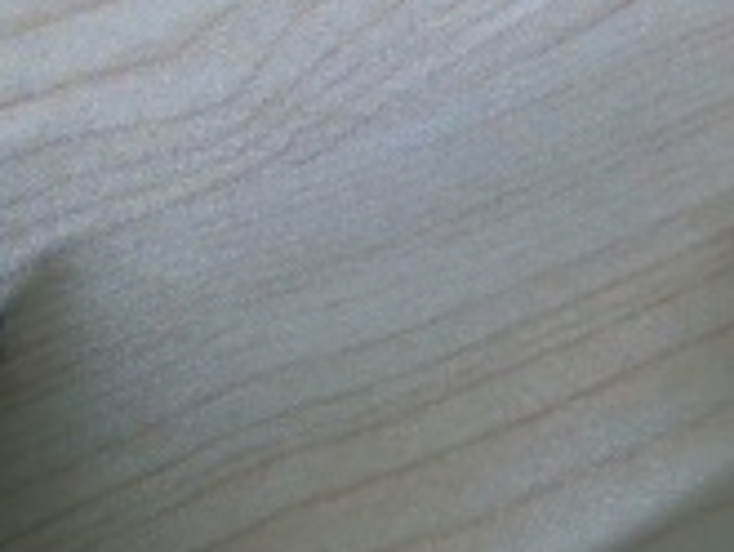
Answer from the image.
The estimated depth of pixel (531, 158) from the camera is 11.0cm.
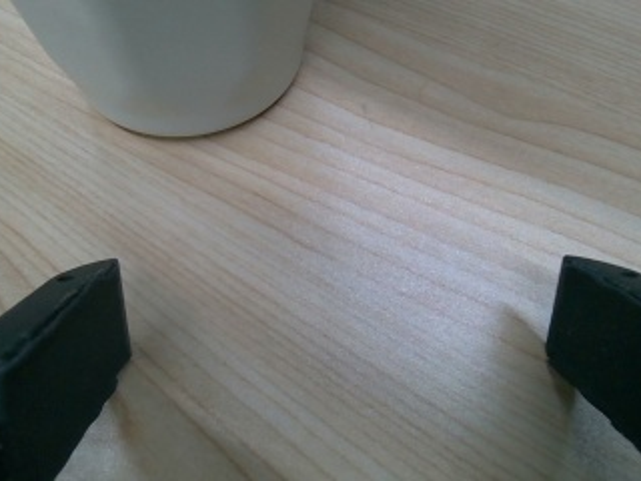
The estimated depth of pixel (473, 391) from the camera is 9.4cm.
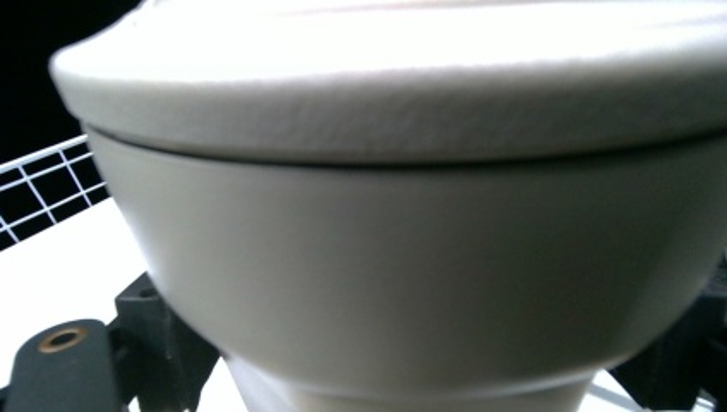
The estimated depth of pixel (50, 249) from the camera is 26.0cm.
